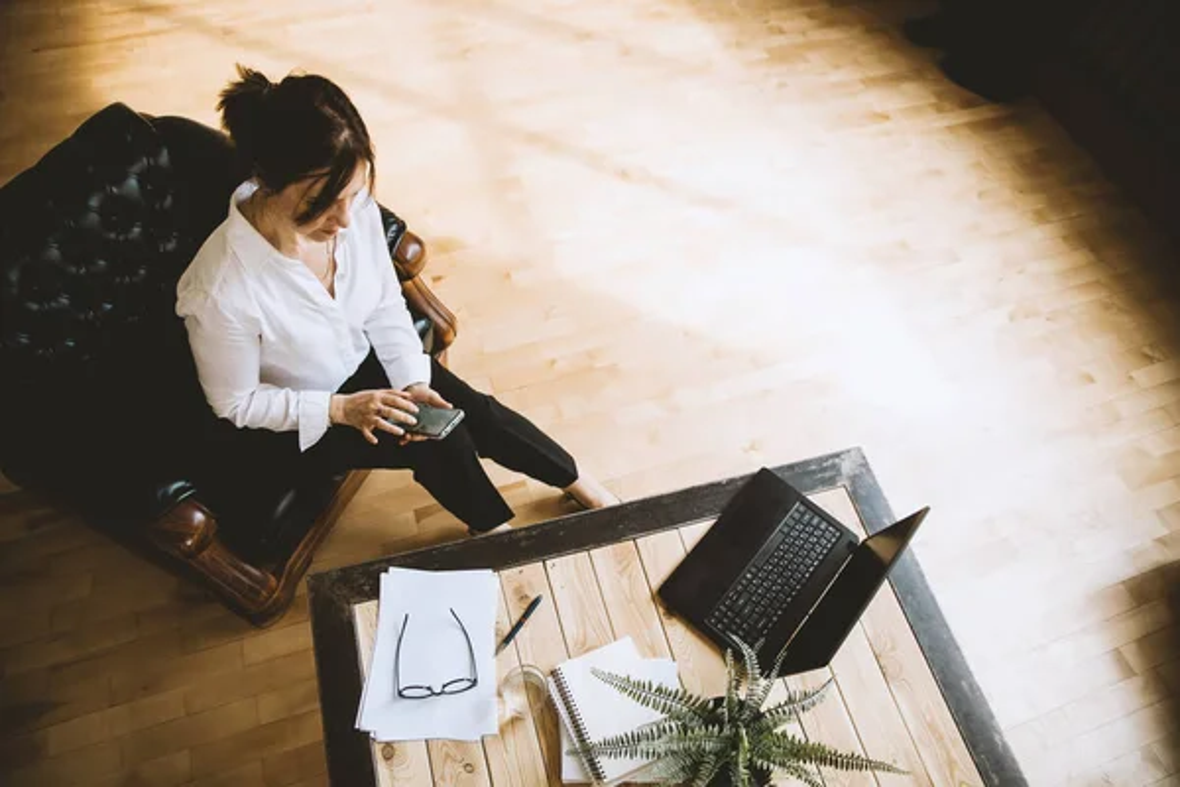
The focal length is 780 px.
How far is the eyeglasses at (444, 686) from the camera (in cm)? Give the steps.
Edge pixels: (449, 608), (449, 696)
Physical span across the line of sight ≈ 14.7 cm
Span in pixels = 696 − 608 = 88 px
Depth = focal length × physical span ÷ span in pixels = 780 × 14.7 ÷ 88 = 130.3 cm
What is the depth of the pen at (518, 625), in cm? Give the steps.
Edge pixels: (542, 594), (495, 656)
Physical span across the line of sight ≈ 13.5 cm
Span in pixels = √((542 − 495)² + (656 − 594)²) = 78 px
Depth = focal length × physical span ÷ span in pixels = 780 × 13.5 ÷ 78 = 135.0 cm
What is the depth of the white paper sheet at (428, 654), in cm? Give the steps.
Edge pixels: (427, 570), (427, 739)
Physical span across the line of sight ≈ 28.7 cm
Span in pixels = 739 − 570 = 169 px
Depth = focal length × physical span ÷ span in pixels = 780 × 28.7 ÷ 169 = 132.5 cm
